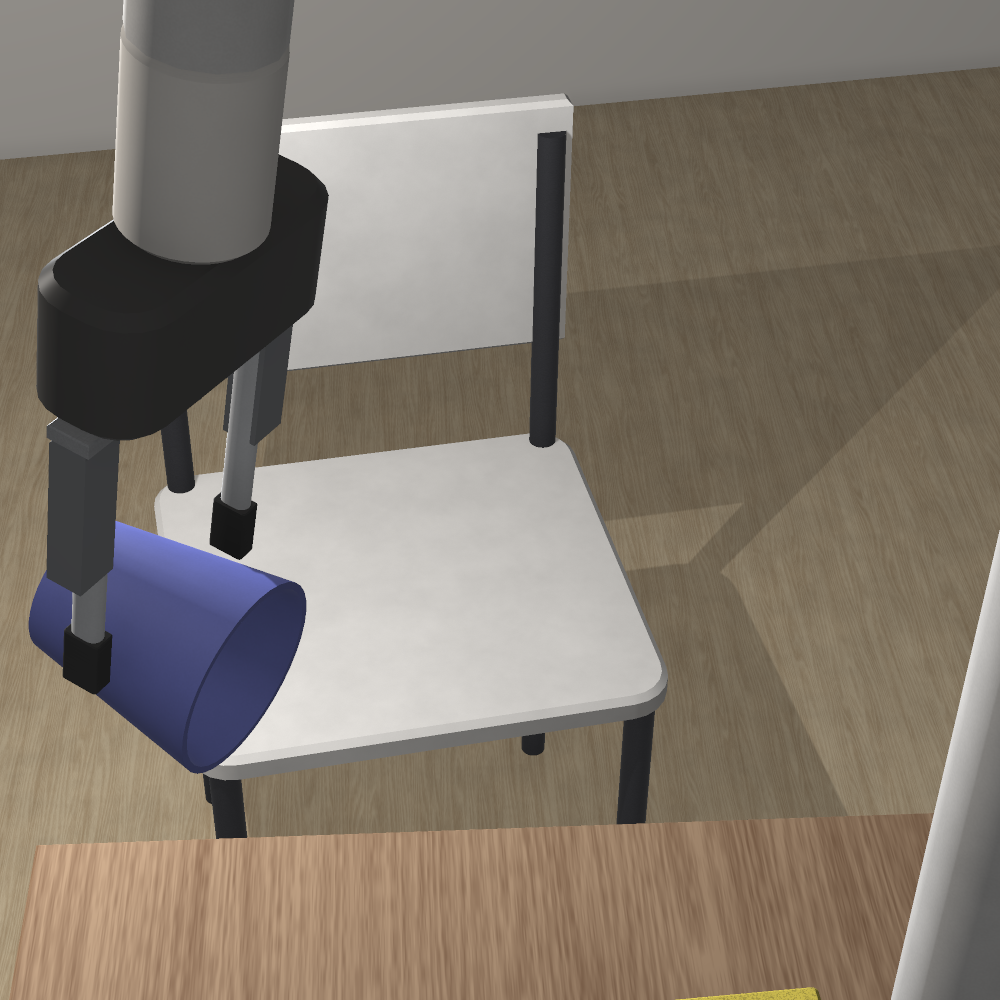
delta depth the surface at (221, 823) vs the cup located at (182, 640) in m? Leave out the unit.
1.00
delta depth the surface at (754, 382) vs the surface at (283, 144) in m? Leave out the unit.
1.18
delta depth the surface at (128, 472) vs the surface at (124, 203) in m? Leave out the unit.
2.12
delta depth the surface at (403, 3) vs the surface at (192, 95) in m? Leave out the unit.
2.88
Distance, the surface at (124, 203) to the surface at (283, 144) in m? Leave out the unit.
1.17
